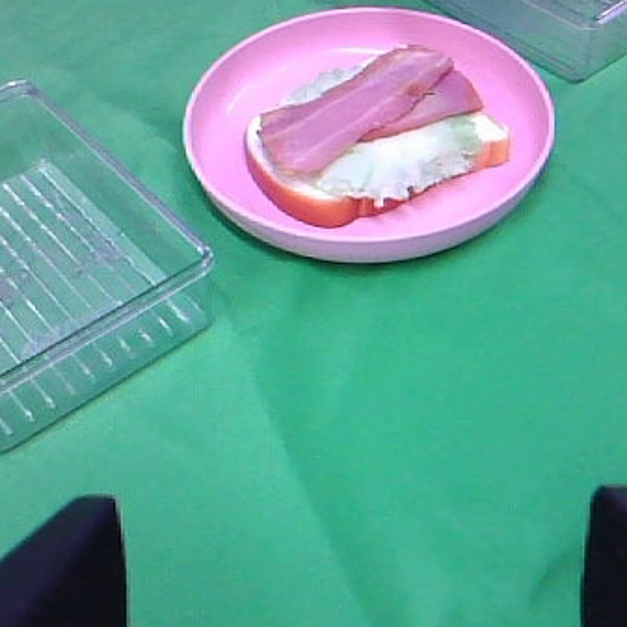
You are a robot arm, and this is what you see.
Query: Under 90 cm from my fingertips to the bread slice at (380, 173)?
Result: Yes
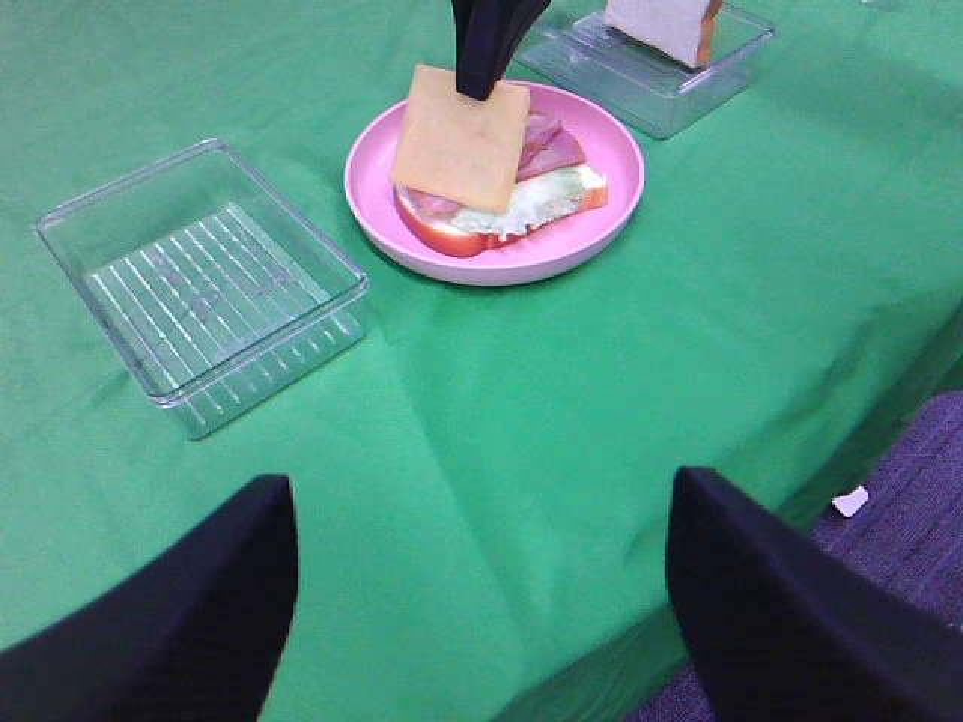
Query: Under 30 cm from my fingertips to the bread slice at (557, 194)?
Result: No
